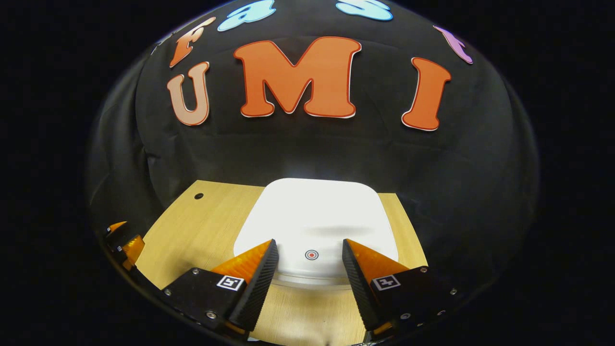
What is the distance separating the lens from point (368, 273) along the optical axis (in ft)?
0.260

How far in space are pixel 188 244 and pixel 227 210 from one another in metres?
0.234

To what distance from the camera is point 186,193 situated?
60.5cm

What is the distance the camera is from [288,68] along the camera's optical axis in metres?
0.301

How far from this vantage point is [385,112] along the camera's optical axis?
36.4cm

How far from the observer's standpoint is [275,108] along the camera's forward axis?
1.303 ft

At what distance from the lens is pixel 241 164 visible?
1.906ft

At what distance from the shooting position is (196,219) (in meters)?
0.466

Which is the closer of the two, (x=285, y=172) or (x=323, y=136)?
(x=323, y=136)

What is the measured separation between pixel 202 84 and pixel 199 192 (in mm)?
566

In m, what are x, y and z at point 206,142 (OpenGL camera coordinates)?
(-0.427, 0.162, -0.524)

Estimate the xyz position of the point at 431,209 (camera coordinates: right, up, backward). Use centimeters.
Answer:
(57.5, -17.3, -53.1)

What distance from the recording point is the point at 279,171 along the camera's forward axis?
0.580 meters

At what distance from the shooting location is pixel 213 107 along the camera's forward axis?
1.329 ft

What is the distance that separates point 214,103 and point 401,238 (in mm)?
819

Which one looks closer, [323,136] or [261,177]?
[323,136]

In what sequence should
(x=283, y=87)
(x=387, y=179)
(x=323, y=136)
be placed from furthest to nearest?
(x=387, y=179), (x=323, y=136), (x=283, y=87)

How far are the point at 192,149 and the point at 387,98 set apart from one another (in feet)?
2.630

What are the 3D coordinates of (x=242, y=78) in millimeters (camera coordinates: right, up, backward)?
(-191, 324, -327)

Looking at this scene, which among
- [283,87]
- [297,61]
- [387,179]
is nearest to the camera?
[297,61]

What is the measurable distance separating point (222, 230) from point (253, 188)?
0.276 m

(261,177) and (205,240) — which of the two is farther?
(261,177)

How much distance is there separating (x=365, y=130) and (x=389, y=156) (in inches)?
5.62
